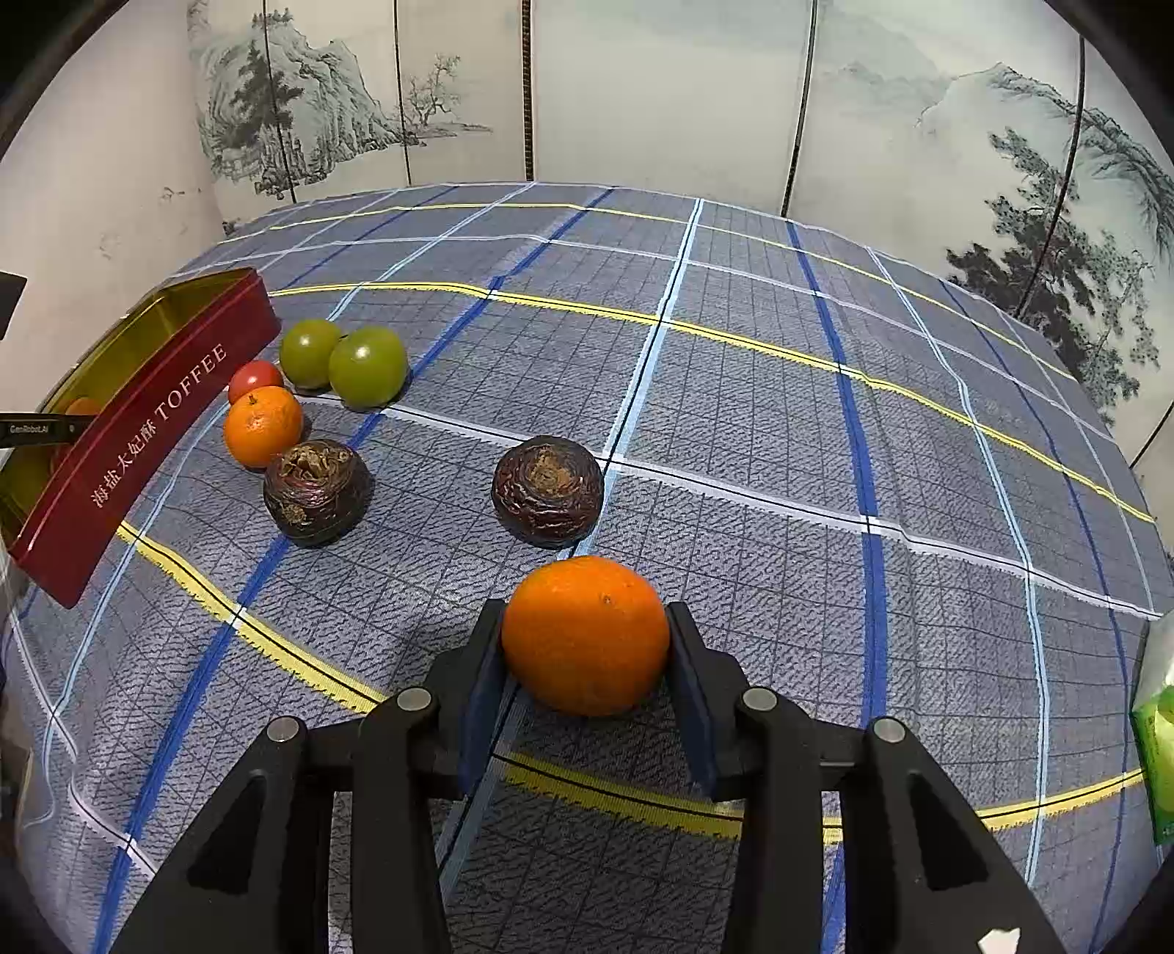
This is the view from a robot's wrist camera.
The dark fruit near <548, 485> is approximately 34mm in width.
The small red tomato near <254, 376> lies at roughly 168mm from the camera.
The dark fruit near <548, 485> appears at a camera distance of 133mm.
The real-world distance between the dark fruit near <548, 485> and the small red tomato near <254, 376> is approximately 159mm.
